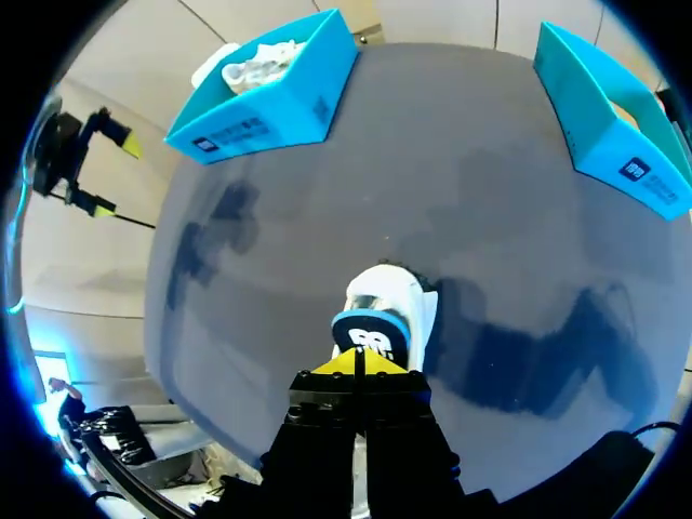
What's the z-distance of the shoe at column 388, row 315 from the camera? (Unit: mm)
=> 134 millimeters
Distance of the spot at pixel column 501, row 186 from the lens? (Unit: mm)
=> 244 millimeters
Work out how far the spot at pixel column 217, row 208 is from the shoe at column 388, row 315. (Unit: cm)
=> 42.5 centimeters
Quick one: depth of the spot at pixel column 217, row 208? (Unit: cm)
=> 38.7 centimeters
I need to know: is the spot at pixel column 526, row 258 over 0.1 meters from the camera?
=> Yes
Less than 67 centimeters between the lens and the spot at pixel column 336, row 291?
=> Yes
